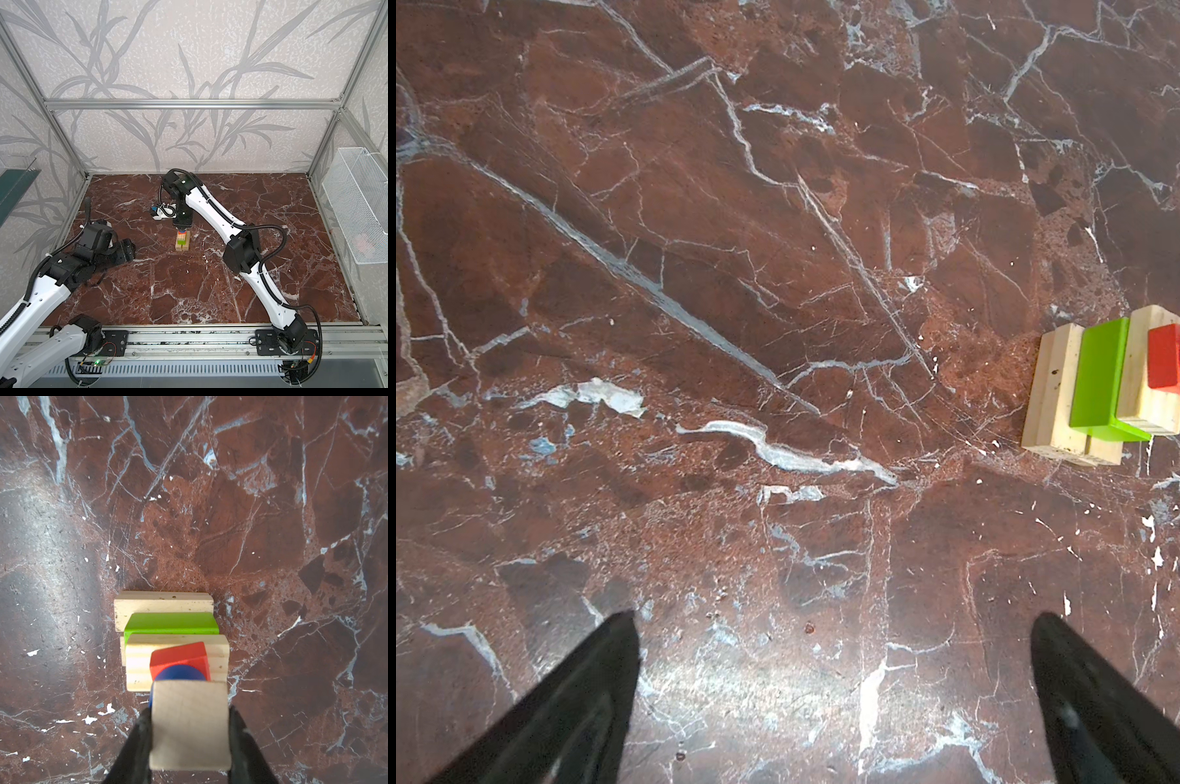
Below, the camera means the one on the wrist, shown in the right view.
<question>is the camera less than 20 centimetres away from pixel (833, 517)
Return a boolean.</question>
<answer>false</answer>
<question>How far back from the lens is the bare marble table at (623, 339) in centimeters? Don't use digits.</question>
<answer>twenty-four centimetres</answer>
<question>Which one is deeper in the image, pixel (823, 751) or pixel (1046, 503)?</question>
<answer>pixel (1046, 503)</answer>
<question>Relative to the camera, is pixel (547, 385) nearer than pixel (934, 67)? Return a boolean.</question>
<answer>true</answer>
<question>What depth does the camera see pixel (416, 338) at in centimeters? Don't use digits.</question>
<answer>twenty-three centimetres</answer>
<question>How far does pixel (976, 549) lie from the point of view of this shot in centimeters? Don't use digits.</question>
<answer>twenty-six centimetres</answer>
